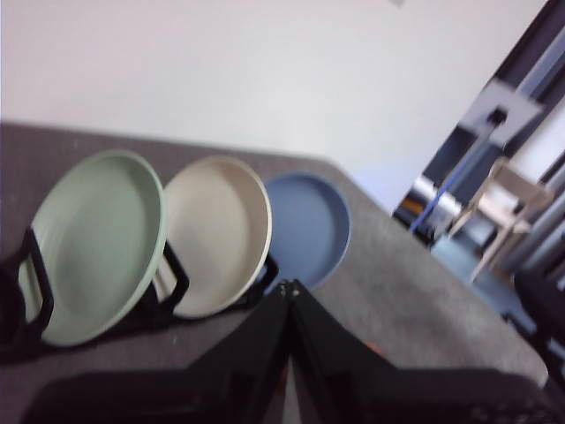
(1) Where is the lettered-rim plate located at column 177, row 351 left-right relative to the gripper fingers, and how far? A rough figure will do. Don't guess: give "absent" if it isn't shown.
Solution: absent
